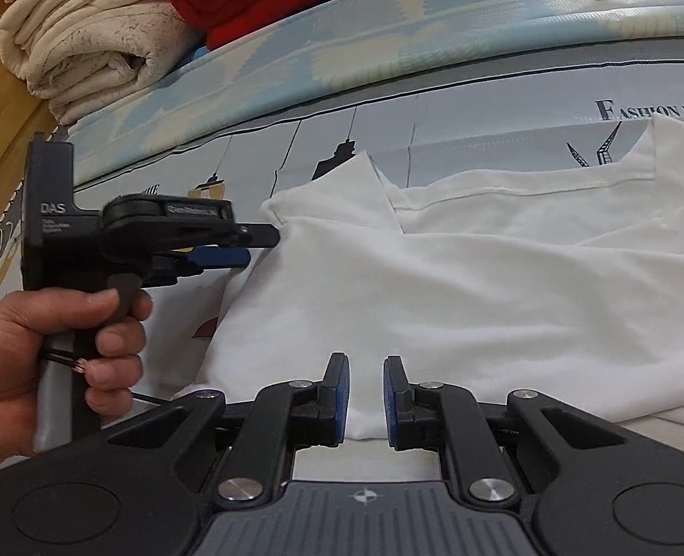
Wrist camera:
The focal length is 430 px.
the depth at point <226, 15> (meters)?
Maybe 0.649 meters.
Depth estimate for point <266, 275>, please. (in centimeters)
Its depth is about 33.2 centimeters.
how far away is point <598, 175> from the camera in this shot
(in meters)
I'd say 0.267 meters.
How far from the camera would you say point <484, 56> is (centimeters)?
Roughly 38.2 centimeters.
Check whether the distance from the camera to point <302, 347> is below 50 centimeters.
Yes
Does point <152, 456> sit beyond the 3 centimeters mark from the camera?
Yes
